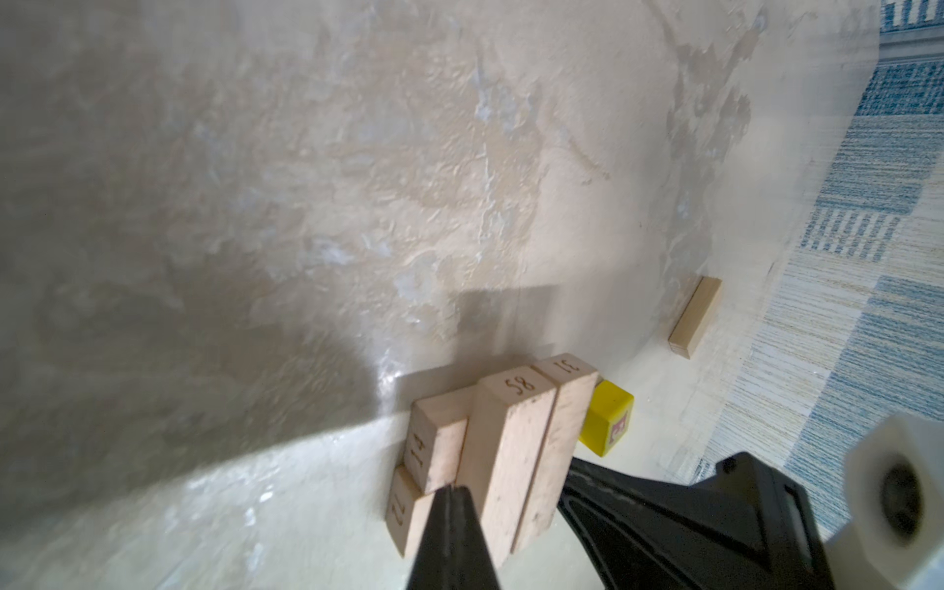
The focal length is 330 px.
The yellow lettered block located at x=611, y=404 stays put while the pale grooved block located at x=565, y=369 is moved to it. Is that move closer to the camera or farther from the camera?
Farther
Imagine someone sliding the thin tan block located at x=696, y=316 over to the small tan block located at x=440, y=412. Right or left, in the image?
Left
To reach the small tan block located at x=440, y=412 in this image, which way should the thin tan block located at x=696, y=316 go vertically?
Down
in the frame, does the small tan block located at x=440, y=412 sit left or right of the yellow lettered block located at x=611, y=404?
Left
In terms of width, is the small tan block located at x=440, y=412 smaller than 2 inches?
Yes
Toward the small tan block located at x=440, y=412, how far does the pale grooved block located at x=565, y=369 need to go in each camera direction: left/right, up/down, forward/back?
1.8 inches to the left, 0.4 inches down, 0.5 inches back
